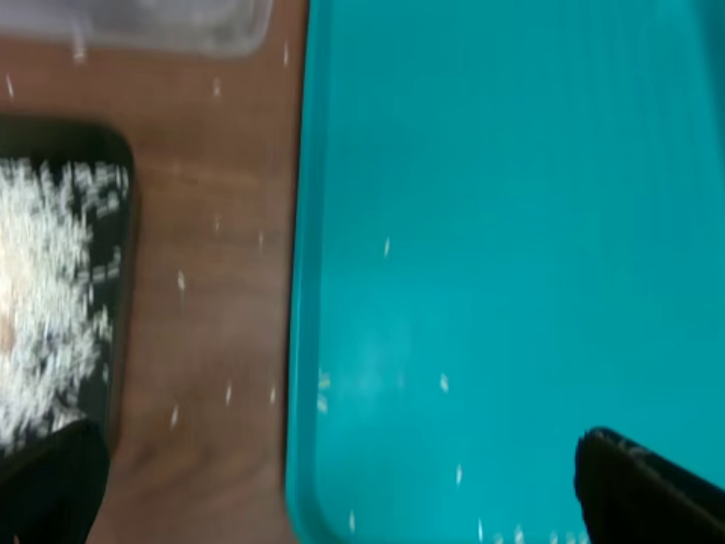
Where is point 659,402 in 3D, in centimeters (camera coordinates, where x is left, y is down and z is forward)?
(-17.5, 7.7, 29.4)

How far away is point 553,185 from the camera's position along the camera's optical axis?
1.045 ft

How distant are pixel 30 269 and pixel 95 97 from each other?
0.11 metres

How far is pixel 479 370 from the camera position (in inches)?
11.12

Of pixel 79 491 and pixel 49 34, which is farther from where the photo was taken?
pixel 49 34

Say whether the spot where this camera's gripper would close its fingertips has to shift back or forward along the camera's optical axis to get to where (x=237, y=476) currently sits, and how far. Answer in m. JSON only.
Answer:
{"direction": "forward", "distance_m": 0.157}

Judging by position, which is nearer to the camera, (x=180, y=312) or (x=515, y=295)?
(x=180, y=312)

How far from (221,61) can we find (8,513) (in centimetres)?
29.5

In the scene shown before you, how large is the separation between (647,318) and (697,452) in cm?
8.1

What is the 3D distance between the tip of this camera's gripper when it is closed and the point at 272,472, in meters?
0.18

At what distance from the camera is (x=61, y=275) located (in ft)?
0.84

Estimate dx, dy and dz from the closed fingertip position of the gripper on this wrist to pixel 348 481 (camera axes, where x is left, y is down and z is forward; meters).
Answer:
(0.004, 0.076, 0.163)

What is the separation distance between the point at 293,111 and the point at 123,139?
4.14 inches

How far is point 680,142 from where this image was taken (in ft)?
1.12

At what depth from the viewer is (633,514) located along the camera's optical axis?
0.262 ft

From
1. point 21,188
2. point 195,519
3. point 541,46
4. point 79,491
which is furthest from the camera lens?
point 541,46

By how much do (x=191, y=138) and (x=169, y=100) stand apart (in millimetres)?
28

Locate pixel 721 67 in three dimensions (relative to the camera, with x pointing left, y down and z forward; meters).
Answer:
(-0.255, -0.146, 0.355)

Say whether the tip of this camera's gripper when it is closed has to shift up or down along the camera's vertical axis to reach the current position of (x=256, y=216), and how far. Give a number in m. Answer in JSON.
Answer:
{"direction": "up", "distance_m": 0.066}

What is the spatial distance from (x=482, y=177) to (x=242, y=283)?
0.16m

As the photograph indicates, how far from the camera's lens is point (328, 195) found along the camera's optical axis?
0.29 meters

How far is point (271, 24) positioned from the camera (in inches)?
12.45

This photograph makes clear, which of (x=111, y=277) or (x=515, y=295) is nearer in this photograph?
(x=111, y=277)

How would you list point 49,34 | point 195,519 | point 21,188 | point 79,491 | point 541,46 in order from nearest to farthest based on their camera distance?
point 79,491
point 195,519
point 21,188
point 49,34
point 541,46

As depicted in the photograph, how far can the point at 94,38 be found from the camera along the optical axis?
294 mm

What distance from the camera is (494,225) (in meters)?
0.30

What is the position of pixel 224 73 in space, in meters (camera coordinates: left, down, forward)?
(0.087, -0.125, 0.304)
